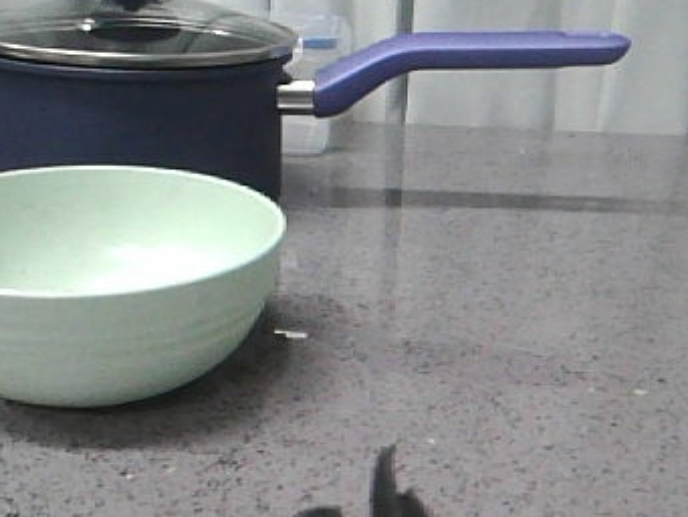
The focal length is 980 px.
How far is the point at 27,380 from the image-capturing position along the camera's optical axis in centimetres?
29.3

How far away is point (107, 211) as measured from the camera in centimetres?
39.7

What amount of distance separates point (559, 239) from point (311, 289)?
146mm

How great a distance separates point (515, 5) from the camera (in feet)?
2.37

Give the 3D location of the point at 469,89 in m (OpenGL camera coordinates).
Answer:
(0.094, 0.126, -0.746)

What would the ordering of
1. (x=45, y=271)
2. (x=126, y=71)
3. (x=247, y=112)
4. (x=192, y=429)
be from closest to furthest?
(x=192, y=429) → (x=45, y=271) → (x=126, y=71) → (x=247, y=112)

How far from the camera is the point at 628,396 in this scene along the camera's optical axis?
342 mm

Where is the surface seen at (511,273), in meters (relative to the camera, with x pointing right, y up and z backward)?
(0.077, -0.007, -0.453)

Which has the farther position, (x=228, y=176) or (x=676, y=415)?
(x=228, y=176)

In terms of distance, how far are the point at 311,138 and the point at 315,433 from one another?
0.37m

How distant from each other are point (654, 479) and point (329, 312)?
159 mm

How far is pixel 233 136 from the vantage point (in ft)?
1.58

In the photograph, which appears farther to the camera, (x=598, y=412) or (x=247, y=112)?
(x=247, y=112)

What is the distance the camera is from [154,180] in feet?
1.30

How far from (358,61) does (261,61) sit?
5.3 cm

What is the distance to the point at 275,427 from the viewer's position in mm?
318

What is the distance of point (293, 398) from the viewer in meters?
0.34

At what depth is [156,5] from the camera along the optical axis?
0.50 metres

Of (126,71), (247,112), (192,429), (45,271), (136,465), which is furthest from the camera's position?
(247,112)

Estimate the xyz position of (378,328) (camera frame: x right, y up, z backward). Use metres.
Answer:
(0.014, -0.028, -0.394)

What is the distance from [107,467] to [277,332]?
0.11m

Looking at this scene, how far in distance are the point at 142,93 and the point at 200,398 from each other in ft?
0.58

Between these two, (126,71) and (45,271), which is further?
(126,71)
